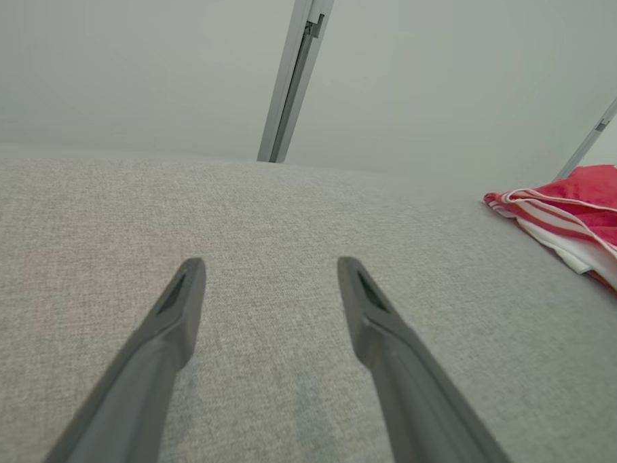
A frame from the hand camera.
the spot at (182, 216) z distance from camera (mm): 202
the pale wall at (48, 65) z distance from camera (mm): 411
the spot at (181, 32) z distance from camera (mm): 466
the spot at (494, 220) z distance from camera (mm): 365
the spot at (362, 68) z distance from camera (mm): 638
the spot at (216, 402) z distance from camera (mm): 113
